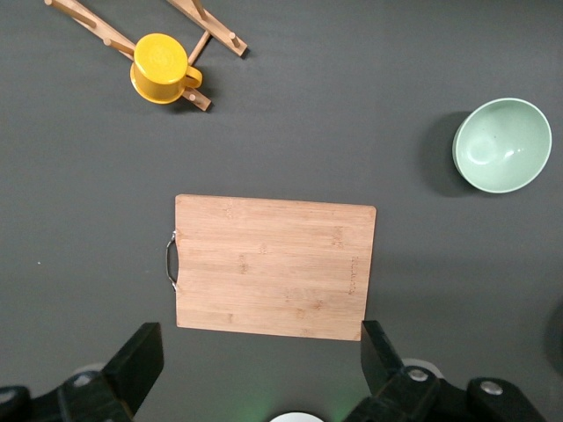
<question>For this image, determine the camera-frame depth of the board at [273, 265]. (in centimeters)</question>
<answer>58.0 cm.</answer>
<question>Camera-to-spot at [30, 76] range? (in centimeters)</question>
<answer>55.0 cm.</answer>
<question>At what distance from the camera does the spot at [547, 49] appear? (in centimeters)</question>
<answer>51.2 cm.</answer>
